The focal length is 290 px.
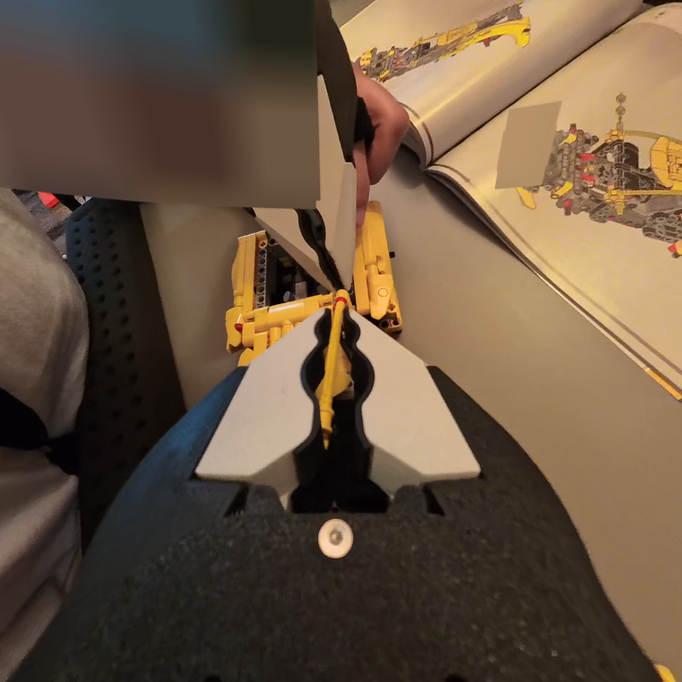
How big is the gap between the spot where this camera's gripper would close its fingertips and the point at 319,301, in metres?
0.02

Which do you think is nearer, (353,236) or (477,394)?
(353,236)

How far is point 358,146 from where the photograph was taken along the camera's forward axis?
6.44 inches

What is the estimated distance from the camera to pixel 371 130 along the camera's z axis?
166mm

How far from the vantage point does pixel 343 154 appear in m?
0.14

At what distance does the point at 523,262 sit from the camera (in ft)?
0.66

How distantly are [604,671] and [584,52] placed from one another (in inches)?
14.15

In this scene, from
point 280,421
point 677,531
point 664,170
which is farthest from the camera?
point 664,170

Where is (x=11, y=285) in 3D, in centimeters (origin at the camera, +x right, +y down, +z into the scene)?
(-23.3, -3.9, 20.2)

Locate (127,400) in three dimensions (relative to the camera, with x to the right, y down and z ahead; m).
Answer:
(-0.177, 0.049, 0.238)

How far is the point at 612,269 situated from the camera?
181 millimetres

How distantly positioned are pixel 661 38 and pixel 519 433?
0.29 metres

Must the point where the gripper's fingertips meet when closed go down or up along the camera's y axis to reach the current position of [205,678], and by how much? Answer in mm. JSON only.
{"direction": "down", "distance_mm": 58}

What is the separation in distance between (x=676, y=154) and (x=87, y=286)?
0.50m

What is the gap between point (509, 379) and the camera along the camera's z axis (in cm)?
18.0

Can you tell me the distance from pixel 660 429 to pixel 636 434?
0.01 metres

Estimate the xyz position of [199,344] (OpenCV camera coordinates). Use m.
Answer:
(-0.130, 0.003, 0.261)

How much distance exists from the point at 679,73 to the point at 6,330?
0.49 metres

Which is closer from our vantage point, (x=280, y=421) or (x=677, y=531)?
(x=280, y=421)

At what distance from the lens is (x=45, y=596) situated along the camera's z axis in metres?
0.19

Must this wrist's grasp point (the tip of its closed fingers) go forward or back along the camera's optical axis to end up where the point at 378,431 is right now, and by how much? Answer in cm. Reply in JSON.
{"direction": "back", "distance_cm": 7.9}

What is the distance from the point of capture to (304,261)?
161mm

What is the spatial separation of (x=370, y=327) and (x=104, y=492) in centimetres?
24.5

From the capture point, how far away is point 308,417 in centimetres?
7.7

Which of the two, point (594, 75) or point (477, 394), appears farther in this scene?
point (594, 75)

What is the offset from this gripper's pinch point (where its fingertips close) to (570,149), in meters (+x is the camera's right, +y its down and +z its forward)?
(0.162, -0.120, 0.049)

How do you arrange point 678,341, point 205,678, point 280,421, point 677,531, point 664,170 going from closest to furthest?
point 205,678, point 280,421, point 677,531, point 678,341, point 664,170
